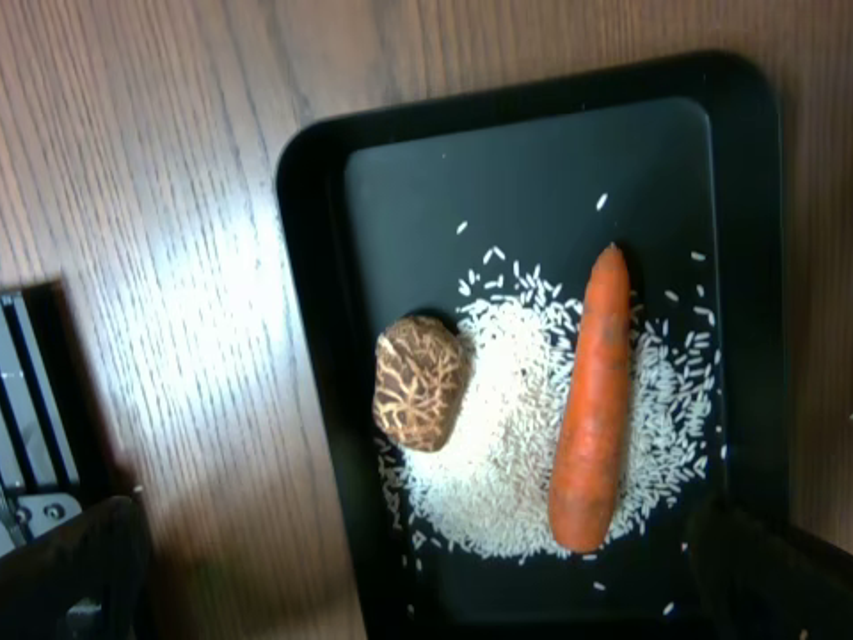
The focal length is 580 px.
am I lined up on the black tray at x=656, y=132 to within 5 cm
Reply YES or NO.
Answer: NO
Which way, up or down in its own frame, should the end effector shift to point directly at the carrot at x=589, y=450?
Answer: down
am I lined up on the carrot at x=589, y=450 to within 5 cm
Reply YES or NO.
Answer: NO
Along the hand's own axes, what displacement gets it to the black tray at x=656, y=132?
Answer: right 9.9 cm, then up 3.8 cm, then forward 17.7 cm
